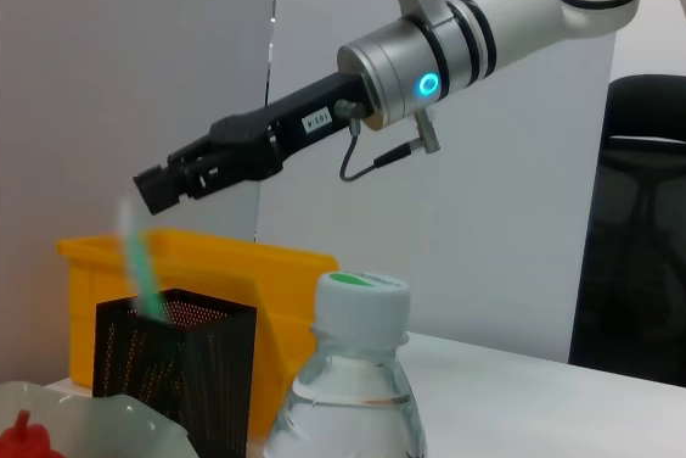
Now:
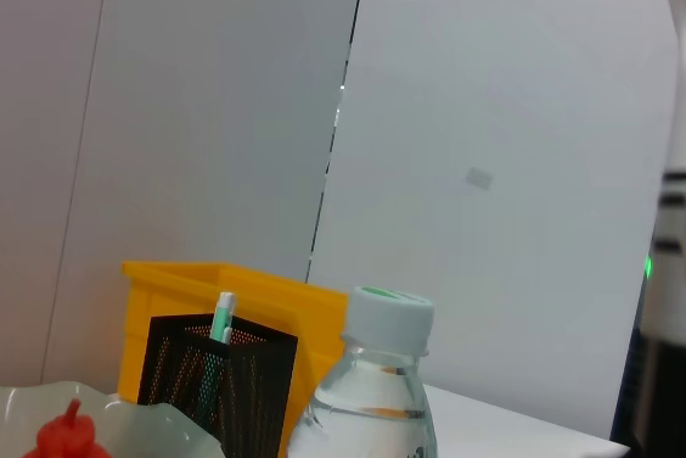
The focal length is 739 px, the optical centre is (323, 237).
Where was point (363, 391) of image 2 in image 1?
[341, 386]
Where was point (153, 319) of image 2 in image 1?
[99, 306]
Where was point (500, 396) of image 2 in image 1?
[460, 329]
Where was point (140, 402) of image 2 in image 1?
[95, 389]
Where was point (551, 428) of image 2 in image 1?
[513, 356]
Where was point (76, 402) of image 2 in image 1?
[24, 413]
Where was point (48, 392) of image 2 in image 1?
out of view
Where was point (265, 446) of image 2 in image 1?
[234, 422]
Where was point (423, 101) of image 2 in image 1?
[357, 36]
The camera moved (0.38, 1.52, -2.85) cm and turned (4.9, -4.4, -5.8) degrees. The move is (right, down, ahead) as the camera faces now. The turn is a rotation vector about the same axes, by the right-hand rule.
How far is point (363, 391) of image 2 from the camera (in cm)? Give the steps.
Match in image 1: (341, 386)
Lens distortion: small
Without the rotation = (341, 386) rotated by (-4.9, 4.4, 5.8) degrees = (380, 458)
Shift in y = 458 - 391 = 67 px
Pixels from centre = 458 - 237 = 221 px
Depth = (focal length · move down - pixels from centre · move ahead) / shift = (739 · 1.52 - 221 · (-2.85)) / 67 = (1123.28 - (-629.85)) / 67 = 1753.13 / 67 = 26.2 cm
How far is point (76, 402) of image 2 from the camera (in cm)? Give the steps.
Match in image 1: (24, 413)
Lens distortion: small
Without the rotation = (24, 413) rotated by (-4.9, 4.4, 5.8) degrees = (63, 447)
Shift in y = 447 - 402 = 45 px
Pixels from centre = 447 - 237 = 210 px
Depth = (focal length · move down - pixels from centre · move ahead) / shift = (739 · 1.52 - 210 · (-2.85)) / 45 = (1123.28 - (-598.5)) / 45 = 1721.78 / 45 = 38.3 cm
